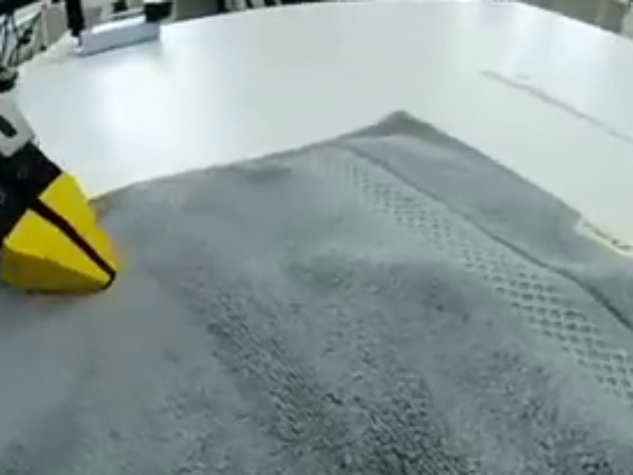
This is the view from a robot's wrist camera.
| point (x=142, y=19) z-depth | 58.9 cm |
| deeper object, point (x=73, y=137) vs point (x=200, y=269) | point (x=73, y=137) |
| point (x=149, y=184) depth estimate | 25.9 cm |
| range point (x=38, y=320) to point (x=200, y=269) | 7.3 cm |
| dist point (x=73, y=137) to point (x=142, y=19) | 33.8 cm |
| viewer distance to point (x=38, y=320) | 17.6 cm |
